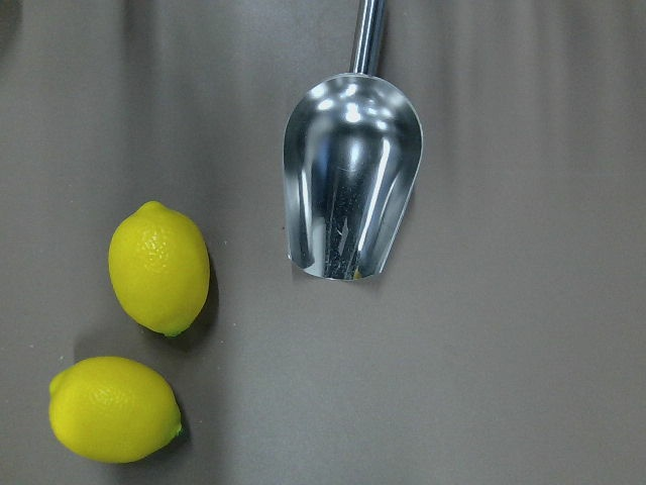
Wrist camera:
> Does the point at (250, 355) fall at a range of less than 200mm from the camera?
No
> Is the point at (341, 413) nearer than 200mm to the camera or not?
No
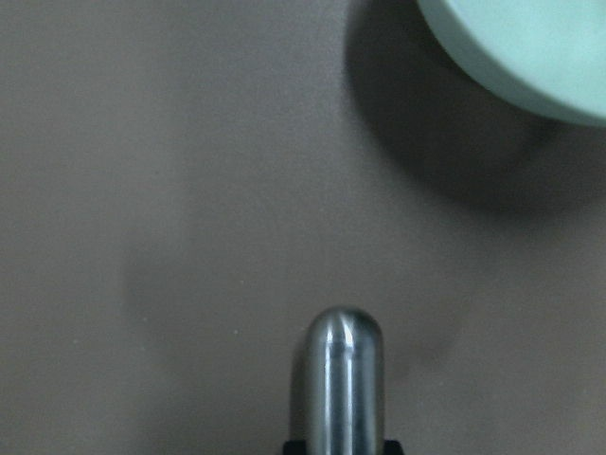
> Does the point at (487, 57) fall at a range of less than 200mm from the camera?
Yes
> Is the point at (228, 196) nearer than 200mm to the camera or not?
Yes
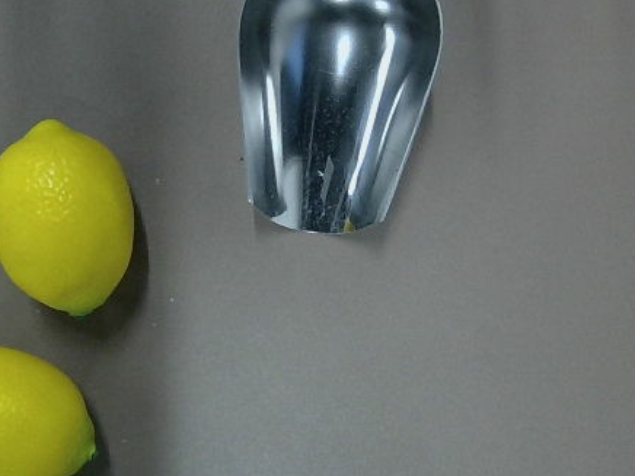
> Does the point at (220, 51) fall at a range of less than 600mm from the camera?
Yes
> Is the point at (153, 296) nearer than 700mm to the camera or not?
Yes
